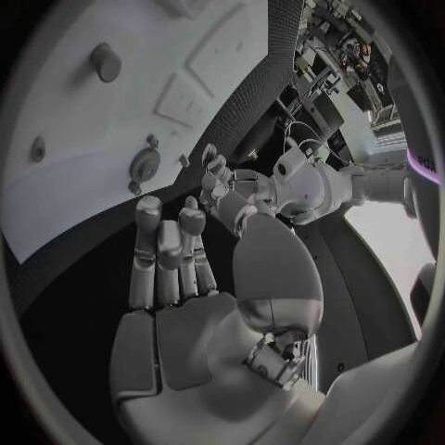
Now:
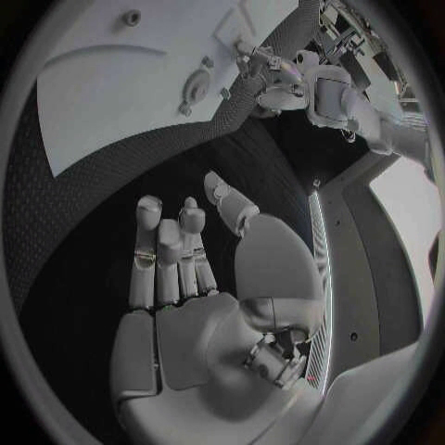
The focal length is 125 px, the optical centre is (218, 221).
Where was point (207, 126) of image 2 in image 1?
[168, 190]
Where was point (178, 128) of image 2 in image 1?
[134, 201]
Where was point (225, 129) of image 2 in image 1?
[194, 185]
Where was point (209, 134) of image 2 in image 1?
[174, 195]
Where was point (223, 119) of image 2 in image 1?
[189, 178]
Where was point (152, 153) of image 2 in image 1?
[108, 226]
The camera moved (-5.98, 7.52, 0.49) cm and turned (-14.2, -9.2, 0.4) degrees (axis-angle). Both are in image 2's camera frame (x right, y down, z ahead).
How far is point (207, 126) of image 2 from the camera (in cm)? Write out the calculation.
In image 1: (168, 190)
Lens distortion: too large to triangulate
Estimated depth ≈ 36.4 cm
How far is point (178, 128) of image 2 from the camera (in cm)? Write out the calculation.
In image 1: (134, 201)
Lens distortion: too large to triangulate
Estimated depth ≈ 25.3 cm
